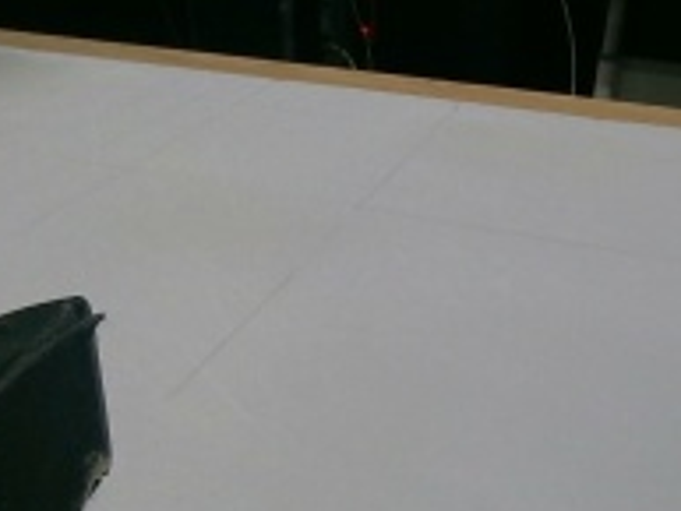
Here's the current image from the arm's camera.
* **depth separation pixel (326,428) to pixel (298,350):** 3.4 cm.
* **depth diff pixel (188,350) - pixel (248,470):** 4.9 cm.
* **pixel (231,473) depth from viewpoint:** 19.2 cm.
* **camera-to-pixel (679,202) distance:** 32.2 cm.
